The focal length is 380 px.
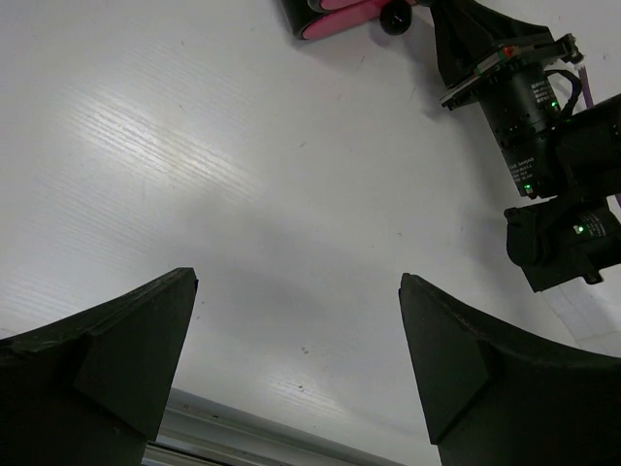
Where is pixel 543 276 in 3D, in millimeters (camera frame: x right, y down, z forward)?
(206, 35, 333)

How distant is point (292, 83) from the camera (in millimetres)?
368

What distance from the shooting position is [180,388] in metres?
0.374

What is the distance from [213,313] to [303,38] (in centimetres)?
27.6

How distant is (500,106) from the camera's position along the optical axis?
1.084 feet

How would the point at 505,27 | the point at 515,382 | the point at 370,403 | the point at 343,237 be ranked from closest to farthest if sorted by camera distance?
1. the point at 515,382
2. the point at 505,27
3. the point at 343,237
4. the point at 370,403

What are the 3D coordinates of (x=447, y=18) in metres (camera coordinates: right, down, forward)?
(0.122, -0.193, 0.335)

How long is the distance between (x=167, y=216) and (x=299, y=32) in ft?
0.671

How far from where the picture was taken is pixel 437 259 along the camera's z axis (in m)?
0.430

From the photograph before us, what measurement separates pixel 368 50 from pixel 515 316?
357 millimetres

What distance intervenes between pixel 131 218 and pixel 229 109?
135mm

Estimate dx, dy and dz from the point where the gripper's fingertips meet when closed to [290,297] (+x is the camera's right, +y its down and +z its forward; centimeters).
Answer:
(-1.4, 4.6, 24.2)

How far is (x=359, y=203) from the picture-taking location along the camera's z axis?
399 millimetres

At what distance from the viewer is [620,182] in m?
0.280

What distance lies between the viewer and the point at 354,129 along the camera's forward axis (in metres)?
0.389

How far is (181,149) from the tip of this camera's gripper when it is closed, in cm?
24.9

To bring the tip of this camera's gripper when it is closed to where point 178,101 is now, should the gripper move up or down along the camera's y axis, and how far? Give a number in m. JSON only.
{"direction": "up", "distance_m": 0.139}

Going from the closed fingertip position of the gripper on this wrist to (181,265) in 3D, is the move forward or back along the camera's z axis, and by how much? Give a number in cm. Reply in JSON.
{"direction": "forward", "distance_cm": 21.2}

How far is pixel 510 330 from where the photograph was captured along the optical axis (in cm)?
8.8

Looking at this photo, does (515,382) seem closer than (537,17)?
Yes

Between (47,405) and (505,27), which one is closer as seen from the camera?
(47,405)

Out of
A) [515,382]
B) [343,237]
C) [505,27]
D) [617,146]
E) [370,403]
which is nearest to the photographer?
[515,382]

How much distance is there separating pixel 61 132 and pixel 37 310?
15.8cm

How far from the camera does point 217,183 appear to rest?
0.361 metres

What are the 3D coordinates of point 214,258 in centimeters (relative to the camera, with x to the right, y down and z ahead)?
(-9.2, 2.1, 36.8)

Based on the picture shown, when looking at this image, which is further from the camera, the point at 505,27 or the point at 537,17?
the point at 537,17

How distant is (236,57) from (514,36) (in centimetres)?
24.4
